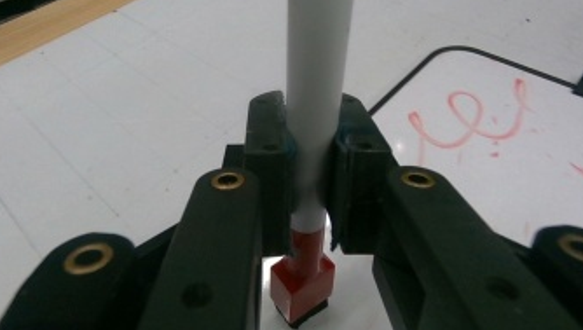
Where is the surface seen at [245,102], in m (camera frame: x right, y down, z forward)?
(-0.024, -0.032, 0.194)

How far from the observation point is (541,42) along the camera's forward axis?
0.212 metres

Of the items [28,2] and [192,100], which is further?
[28,2]

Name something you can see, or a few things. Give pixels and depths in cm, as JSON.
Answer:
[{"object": "marker", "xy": [322, 70], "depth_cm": 7.4}]

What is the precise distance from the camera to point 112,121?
0.189m

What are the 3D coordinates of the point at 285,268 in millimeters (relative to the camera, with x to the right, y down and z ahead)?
(-2, 28, 103)

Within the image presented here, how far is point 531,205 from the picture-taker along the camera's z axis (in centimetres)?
14.4

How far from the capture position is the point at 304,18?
0.069 meters

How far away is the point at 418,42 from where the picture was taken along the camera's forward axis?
0.218 meters

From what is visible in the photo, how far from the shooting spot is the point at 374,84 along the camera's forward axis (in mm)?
196

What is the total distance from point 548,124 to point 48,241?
0.216 metres

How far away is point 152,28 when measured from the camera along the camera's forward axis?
24.2cm

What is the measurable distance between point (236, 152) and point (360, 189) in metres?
0.031

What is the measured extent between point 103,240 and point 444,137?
14.6cm

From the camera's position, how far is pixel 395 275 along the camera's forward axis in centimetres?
7.6

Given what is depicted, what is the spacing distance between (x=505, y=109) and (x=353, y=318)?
12.1 cm

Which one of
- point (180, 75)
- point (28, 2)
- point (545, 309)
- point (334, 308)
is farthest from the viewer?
point (28, 2)

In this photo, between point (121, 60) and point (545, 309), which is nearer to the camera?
point (545, 309)
